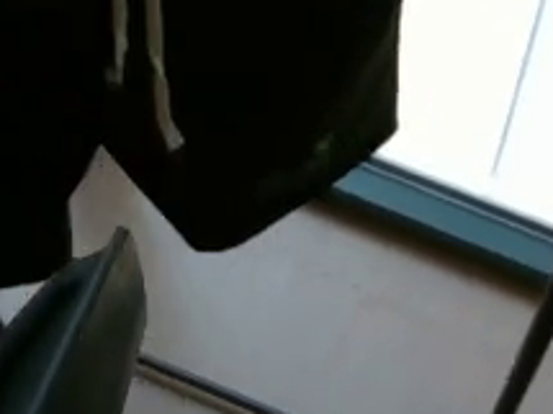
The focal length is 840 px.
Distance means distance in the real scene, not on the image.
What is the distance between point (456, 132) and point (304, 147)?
75.5 cm

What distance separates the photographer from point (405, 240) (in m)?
1.498

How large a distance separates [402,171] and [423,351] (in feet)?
1.111

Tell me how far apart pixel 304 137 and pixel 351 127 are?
4.5 cm

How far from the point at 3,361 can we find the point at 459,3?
1.230 m

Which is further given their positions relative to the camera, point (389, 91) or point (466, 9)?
point (466, 9)

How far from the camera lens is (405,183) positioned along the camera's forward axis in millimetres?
1501

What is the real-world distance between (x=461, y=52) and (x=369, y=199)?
12.17 inches

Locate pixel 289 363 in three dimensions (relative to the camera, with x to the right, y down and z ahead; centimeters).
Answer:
(2.2, 25.5, 135.6)

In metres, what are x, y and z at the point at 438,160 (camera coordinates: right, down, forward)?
(0.295, -0.085, 1.508)

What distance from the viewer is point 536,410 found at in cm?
129.1

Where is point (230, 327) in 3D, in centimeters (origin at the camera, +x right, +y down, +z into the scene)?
(-7.4, 20.1, 140.1)

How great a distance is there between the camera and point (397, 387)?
1325mm

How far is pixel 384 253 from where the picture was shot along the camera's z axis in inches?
58.41

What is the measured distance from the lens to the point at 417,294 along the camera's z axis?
4.686 feet

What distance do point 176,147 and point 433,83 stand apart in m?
0.796

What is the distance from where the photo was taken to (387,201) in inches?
58.14

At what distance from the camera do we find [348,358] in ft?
4.458

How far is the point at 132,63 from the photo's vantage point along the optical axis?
0.622m
